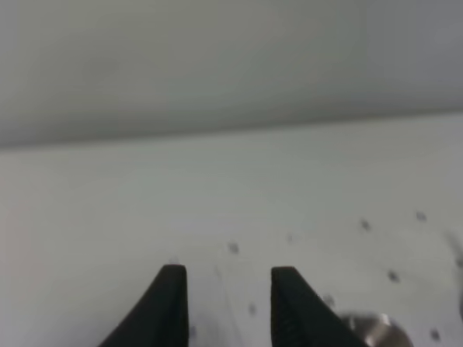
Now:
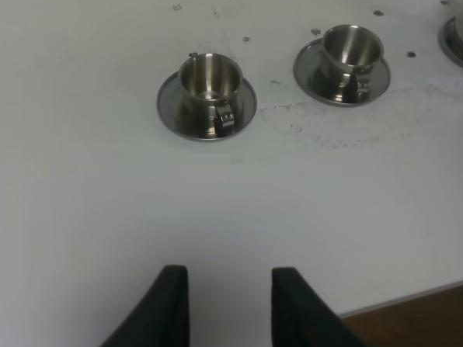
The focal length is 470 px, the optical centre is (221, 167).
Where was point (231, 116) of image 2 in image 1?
out of view
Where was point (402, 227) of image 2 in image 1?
out of view
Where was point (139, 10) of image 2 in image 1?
[132, 268]
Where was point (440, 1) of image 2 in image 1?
[456, 262]
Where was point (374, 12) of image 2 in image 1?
[389, 275]
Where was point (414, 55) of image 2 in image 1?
[439, 338]
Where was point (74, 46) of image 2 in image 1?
[54, 322]
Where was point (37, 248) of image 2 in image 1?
out of view
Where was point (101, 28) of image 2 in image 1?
[87, 294]
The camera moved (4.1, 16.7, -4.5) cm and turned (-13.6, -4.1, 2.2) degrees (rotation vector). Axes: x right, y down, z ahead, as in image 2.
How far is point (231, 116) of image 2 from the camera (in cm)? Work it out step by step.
In image 1: out of view, so can't triangulate
Depth by eye ~ 42.5 cm
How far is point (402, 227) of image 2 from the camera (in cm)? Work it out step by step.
In image 1: out of view, so can't triangulate
Depth by eye ~ 39.6 cm
